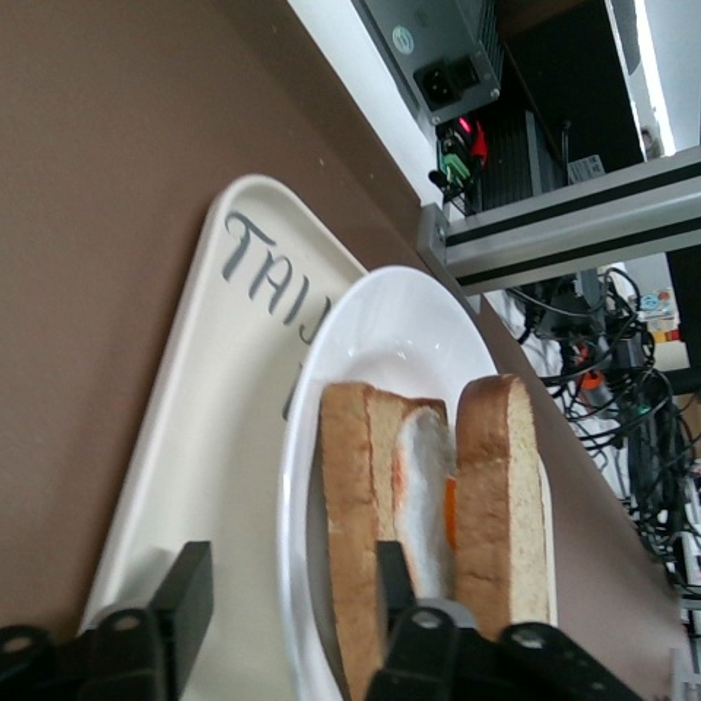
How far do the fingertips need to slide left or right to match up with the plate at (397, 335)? 4.1 cm right
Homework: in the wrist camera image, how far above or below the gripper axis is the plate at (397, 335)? 6.4 cm up
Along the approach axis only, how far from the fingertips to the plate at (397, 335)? 9.3 cm
